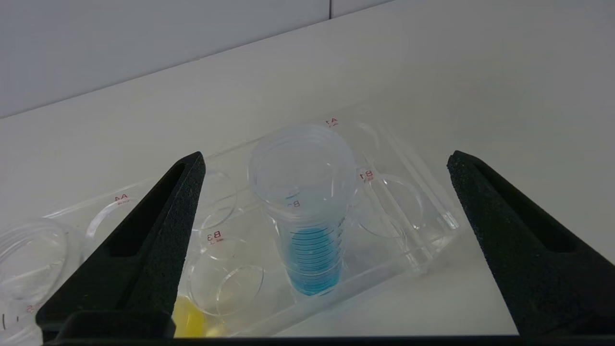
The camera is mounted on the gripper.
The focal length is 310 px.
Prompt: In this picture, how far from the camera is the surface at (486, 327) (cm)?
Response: 18 centimeters

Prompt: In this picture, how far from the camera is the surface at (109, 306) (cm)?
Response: 6 centimeters

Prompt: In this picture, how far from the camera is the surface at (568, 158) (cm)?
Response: 23 centimeters

